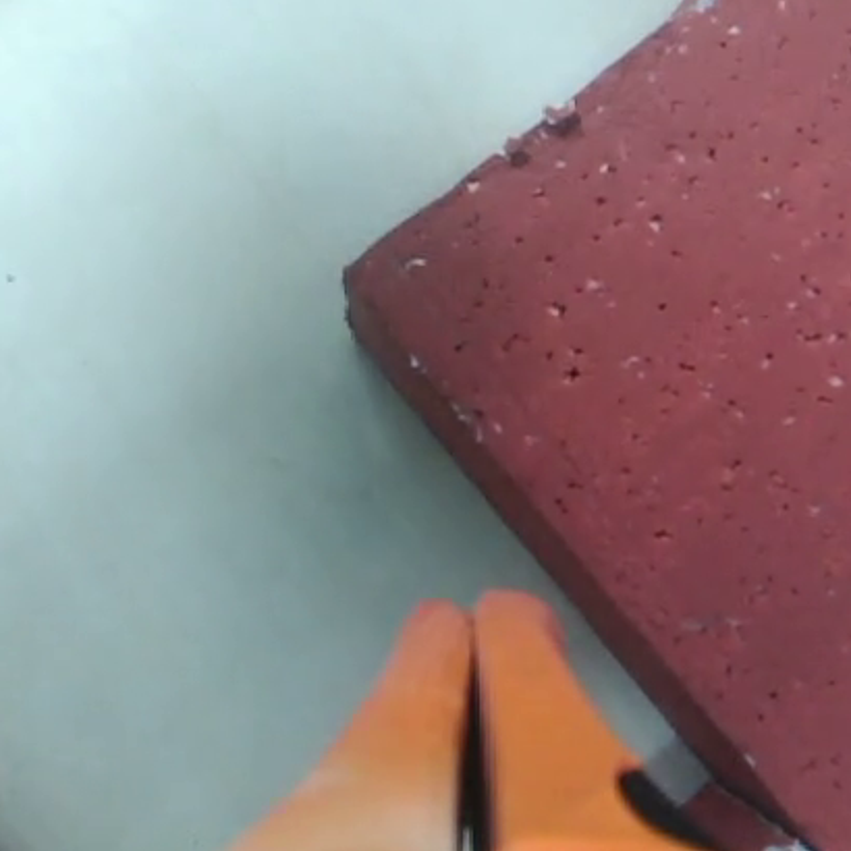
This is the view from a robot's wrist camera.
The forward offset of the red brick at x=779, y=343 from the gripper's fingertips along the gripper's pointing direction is 0.075 metres.
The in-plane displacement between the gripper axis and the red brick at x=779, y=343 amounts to 0.055 metres right and 0.018 metres up.
